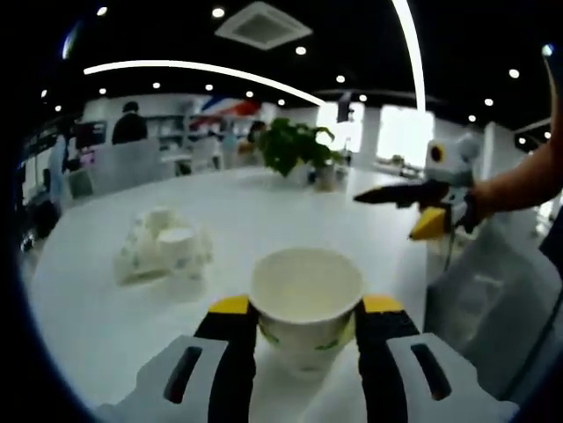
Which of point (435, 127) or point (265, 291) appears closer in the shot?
point (265, 291)

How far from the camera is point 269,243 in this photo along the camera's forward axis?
1.180ft

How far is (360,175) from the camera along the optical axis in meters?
1.41

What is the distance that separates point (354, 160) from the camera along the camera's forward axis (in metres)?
5.38

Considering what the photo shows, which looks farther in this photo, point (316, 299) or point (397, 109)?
point (397, 109)

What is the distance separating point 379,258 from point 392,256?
0.03 metres

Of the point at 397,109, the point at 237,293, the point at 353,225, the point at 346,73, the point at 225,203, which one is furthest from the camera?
the point at 397,109

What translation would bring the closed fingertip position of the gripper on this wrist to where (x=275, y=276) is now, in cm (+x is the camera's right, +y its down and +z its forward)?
(-1.1, -1.7, -2.3)

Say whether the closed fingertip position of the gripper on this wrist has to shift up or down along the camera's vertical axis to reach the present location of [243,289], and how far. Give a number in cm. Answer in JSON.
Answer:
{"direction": "down", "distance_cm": 5.0}

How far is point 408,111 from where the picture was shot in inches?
158.42

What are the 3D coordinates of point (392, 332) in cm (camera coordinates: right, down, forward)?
(4.0, 5.0, 6.2)

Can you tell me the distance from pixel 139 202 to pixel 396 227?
0.87m

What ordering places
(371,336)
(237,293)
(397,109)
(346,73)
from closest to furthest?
(371,336)
(237,293)
(346,73)
(397,109)

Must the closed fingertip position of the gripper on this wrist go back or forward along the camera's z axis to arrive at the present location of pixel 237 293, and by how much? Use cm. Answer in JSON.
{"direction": "forward", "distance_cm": 10.4}

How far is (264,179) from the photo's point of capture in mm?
941

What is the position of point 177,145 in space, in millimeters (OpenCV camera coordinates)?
(-3270, -1877, 3947)

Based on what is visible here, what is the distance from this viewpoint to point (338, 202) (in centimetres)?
66.6

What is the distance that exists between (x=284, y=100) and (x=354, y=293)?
23.389 ft

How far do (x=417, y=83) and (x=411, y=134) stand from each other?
2.12 metres

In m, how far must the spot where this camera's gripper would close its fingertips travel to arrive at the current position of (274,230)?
0.30

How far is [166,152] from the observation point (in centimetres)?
375.0

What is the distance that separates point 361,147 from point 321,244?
5548mm

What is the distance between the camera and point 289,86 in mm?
4206

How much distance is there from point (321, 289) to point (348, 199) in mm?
651

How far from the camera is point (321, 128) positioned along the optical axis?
74.8 centimetres

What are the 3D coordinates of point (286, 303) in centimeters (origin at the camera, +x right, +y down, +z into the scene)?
(-0.7, 4.3, 8.6)

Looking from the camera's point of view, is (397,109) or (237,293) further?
(397,109)
